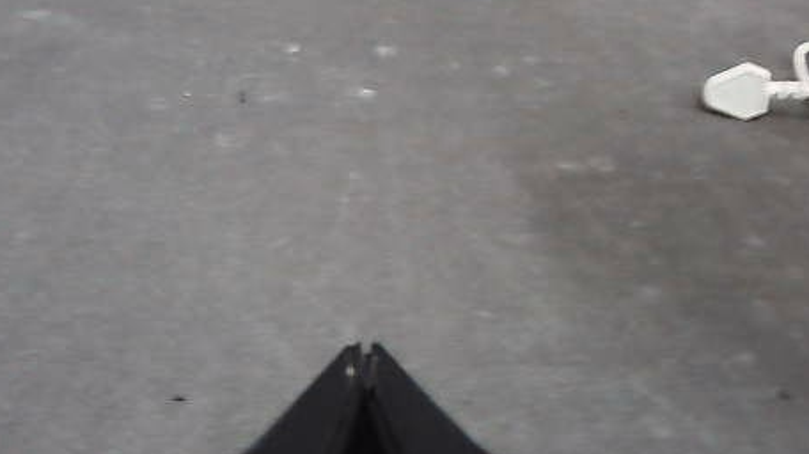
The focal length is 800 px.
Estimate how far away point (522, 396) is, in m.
0.292
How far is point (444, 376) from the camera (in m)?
0.298
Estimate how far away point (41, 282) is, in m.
0.330
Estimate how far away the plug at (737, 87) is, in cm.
47.0
